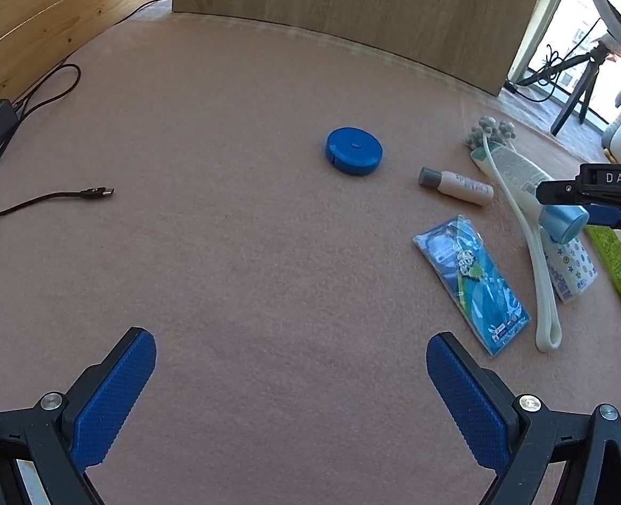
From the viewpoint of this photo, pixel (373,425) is 7.0 inches away.
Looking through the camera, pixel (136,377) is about 3.5 inches away.
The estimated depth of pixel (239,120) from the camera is 11.3 inches.
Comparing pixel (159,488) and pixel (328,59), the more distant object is pixel (328,59).
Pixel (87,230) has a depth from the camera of 8.2 inches.
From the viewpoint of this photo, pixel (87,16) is 12.4 inches away.
